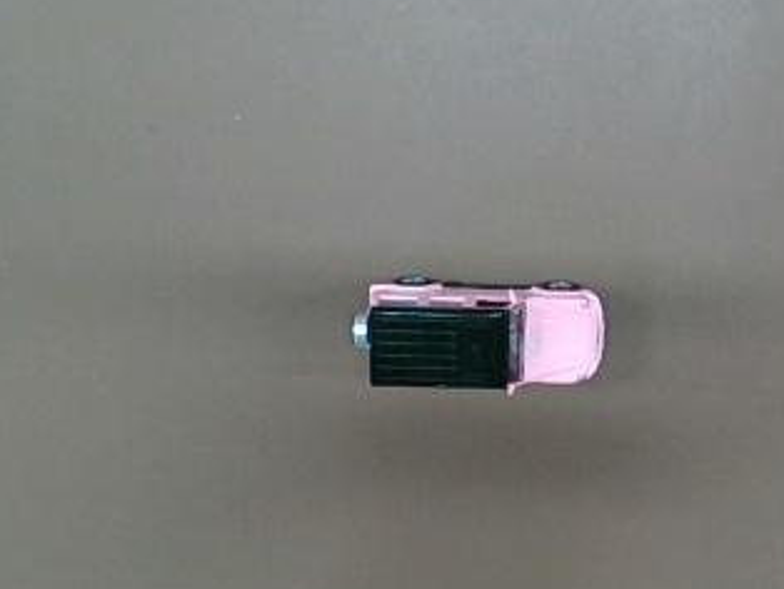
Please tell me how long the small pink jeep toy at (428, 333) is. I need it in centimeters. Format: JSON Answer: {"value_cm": 13.0}
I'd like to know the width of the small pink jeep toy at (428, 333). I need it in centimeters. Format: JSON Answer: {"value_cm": 5.4}
